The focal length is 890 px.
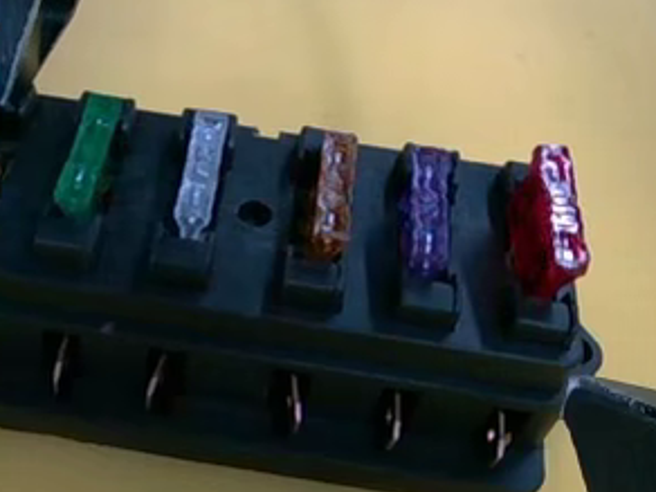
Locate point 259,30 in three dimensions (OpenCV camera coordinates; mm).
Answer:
(-15, -45, 193)

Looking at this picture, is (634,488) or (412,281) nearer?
(634,488)

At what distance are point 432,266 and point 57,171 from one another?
5.3 cm

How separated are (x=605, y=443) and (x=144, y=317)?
0.190 feet

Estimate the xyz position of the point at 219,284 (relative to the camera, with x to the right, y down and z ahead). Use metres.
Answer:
(-0.015, 0.005, 0.117)

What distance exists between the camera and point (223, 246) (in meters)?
0.121

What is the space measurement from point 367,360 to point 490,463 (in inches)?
0.99

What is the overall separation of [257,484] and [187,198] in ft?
0.145

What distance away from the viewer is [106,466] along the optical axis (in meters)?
0.126

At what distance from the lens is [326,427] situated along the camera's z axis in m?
0.127

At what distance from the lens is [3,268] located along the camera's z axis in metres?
0.111

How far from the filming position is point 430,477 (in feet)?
0.415

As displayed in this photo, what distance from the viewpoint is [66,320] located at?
115mm

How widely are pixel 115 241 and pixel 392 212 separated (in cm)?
4.0

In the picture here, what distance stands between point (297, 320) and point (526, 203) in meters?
0.035

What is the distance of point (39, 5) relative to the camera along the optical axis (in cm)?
11.6

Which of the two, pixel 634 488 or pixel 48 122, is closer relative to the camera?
pixel 634 488

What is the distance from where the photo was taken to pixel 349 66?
19.0 cm

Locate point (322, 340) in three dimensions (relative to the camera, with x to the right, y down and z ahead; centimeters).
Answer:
(-0.1, 1.2, 11.7)

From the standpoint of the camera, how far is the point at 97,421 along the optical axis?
0.122 m
